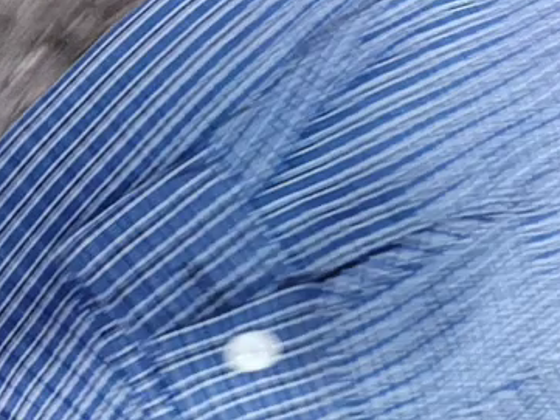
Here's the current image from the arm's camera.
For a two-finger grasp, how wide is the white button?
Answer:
1.2 cm
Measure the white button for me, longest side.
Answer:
1.7 cm
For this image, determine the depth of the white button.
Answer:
15.4 cm
